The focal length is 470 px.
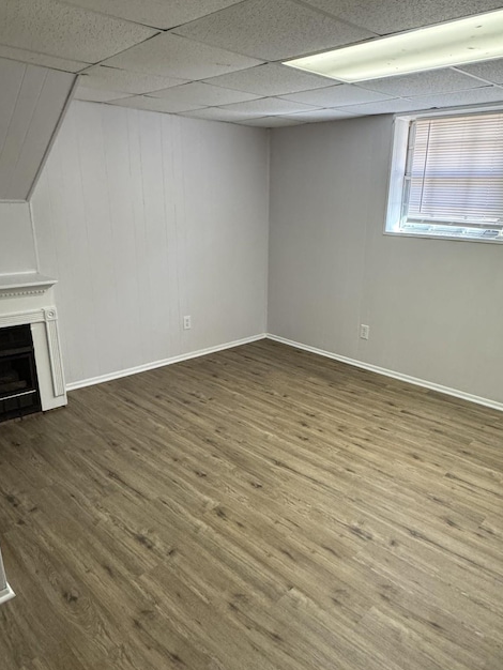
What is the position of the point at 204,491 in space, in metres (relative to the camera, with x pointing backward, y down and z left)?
(-2.71, 0.92, 0.27)

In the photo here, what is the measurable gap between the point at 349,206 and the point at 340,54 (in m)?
2.07

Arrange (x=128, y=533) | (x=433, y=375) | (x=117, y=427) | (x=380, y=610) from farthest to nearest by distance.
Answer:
(x=433, y=375) > (x=117, y=427) > (x=128, y=533) > (x=380, y=610)

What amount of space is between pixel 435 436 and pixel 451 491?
69cm

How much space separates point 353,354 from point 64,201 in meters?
2.99

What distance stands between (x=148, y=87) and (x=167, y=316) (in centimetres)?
213

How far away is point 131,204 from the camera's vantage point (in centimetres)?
426

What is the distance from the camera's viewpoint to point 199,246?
4.85m

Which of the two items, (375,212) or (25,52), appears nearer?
(25,52)

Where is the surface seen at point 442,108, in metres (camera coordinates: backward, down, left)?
(-3.71, -1.79, -1.52)

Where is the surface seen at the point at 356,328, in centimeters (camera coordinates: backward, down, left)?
(-469, -7, -107)

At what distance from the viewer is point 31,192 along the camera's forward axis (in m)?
3.56

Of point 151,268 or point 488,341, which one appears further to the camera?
point 151,268

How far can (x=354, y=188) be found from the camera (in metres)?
4.45

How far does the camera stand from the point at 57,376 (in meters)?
3.74

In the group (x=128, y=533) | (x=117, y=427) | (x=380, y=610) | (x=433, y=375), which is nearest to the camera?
(x=380, y=610)

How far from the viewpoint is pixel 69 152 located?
3.81 m

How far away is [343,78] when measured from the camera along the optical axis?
2.85 meters

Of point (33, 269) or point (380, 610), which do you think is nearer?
point (380, 610)

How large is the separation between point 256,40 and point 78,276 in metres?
2.57

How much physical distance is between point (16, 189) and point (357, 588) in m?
3.39

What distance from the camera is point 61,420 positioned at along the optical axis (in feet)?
11.8

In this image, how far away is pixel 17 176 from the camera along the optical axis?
3391 millimetres
